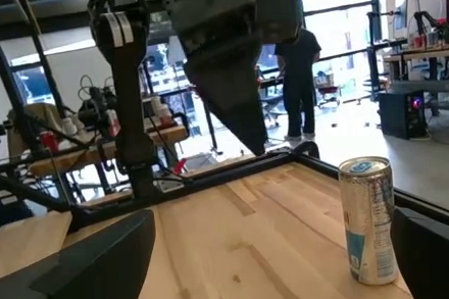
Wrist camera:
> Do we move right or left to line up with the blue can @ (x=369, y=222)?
right
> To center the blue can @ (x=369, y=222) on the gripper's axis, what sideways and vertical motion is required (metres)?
right 0.112, down 0.109
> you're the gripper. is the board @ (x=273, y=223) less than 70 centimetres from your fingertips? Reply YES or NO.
YES
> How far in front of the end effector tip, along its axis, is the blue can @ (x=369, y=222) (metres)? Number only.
0.202
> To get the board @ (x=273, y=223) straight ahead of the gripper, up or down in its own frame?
down
